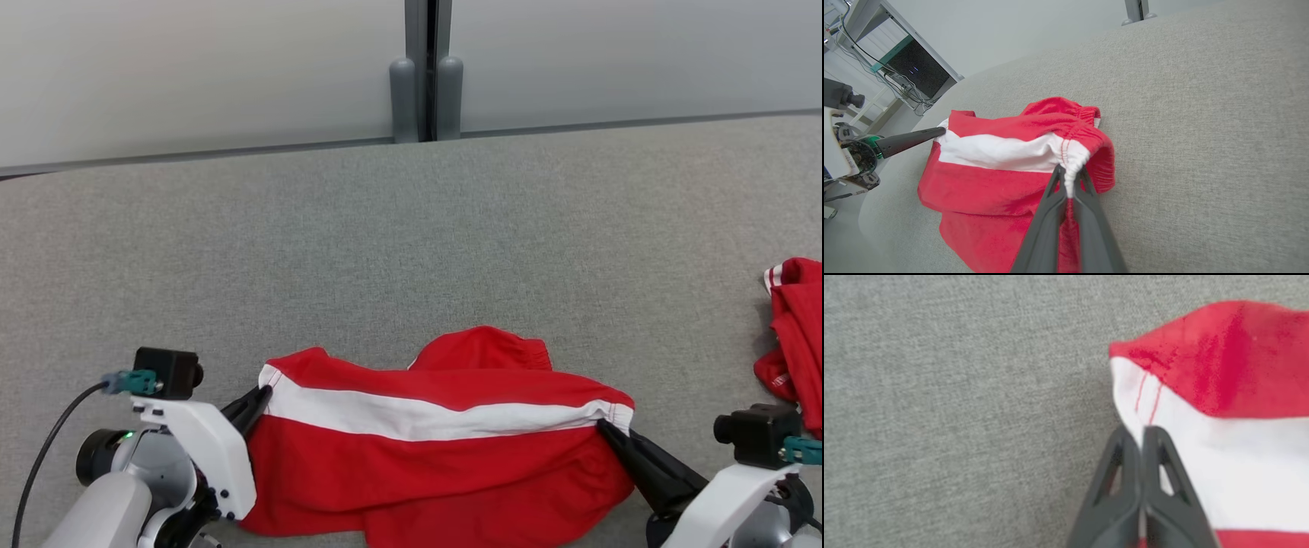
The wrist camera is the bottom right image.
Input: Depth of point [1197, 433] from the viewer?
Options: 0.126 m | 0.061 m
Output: 0.126 m
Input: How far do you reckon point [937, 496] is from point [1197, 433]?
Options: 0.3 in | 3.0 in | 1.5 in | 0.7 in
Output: 3.0 in
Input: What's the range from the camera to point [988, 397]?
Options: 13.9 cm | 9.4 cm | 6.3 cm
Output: 13.9 cm
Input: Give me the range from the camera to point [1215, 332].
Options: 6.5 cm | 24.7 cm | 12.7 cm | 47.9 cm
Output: 12.7 cm
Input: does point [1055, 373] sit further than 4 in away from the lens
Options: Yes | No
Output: Yes
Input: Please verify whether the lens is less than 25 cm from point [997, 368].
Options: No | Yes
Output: Yes
